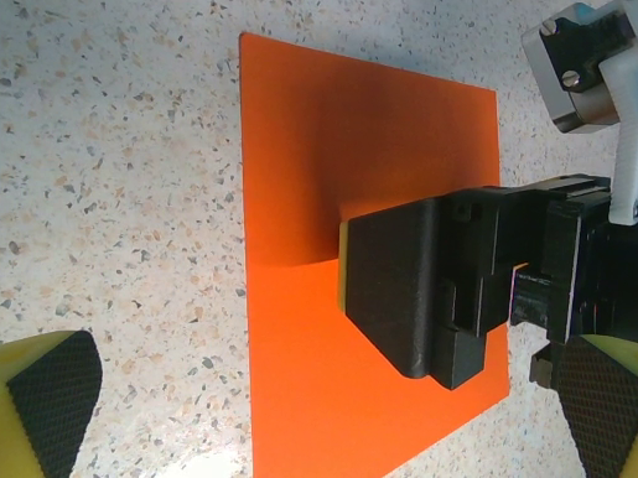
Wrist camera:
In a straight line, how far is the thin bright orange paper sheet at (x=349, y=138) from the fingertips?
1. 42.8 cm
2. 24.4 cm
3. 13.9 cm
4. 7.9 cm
3
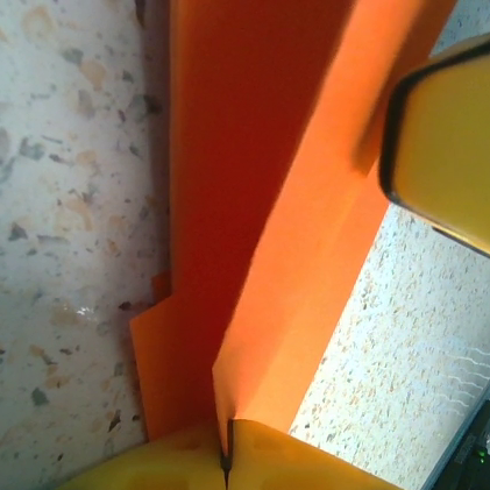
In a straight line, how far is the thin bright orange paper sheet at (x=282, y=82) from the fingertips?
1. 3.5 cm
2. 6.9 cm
2
